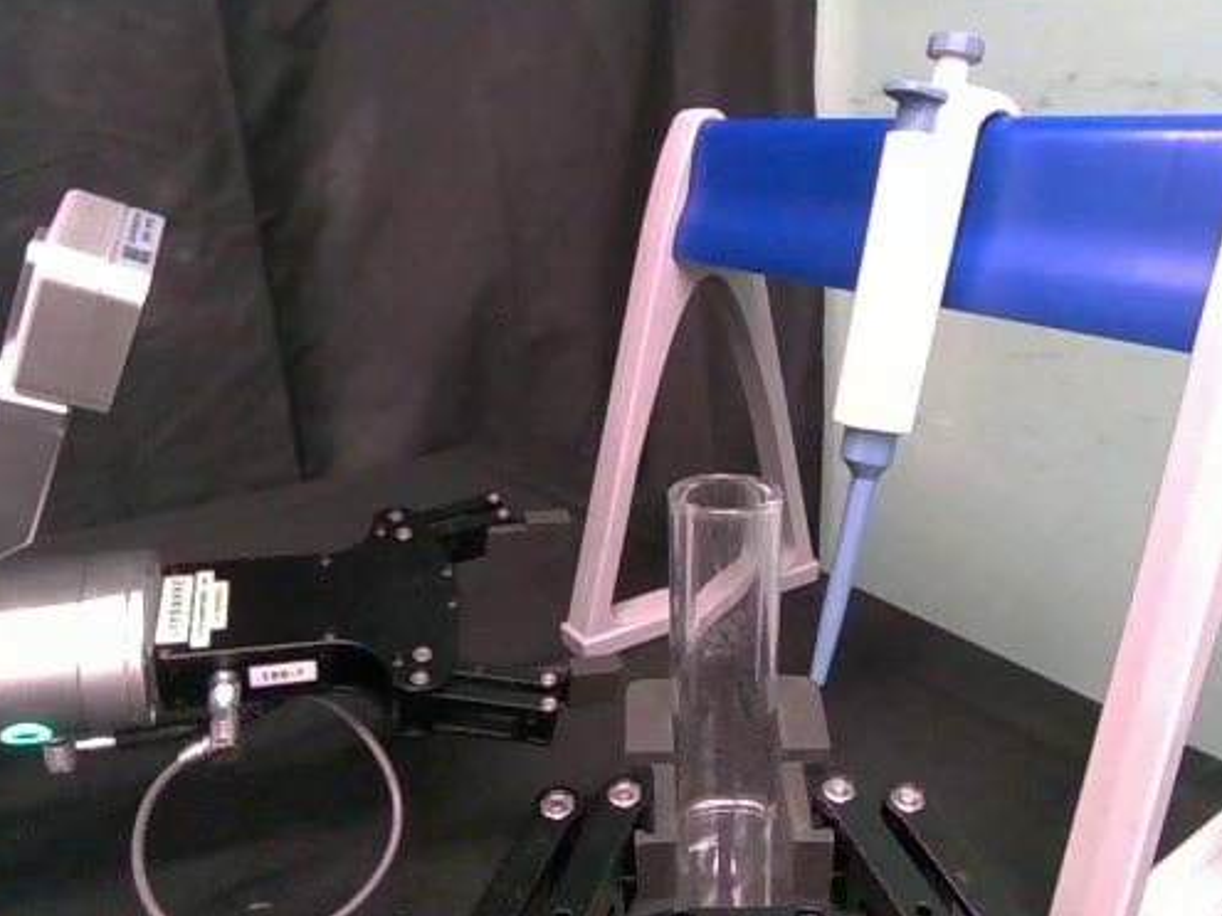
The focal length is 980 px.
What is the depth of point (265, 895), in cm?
36.0
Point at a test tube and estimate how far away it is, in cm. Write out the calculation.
Location: (729, 534)
Endpoints: (672, 691), (773, 691)
Size in pixels = 773 − 672 = 101 px
Actual size ≈ 1.5 cm
Distance = focal length × actual size ÷ size in pixels = 980 × 1.5 ÷ 101 = 14.6 cm
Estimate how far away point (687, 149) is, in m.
0.467
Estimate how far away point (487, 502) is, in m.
0.388
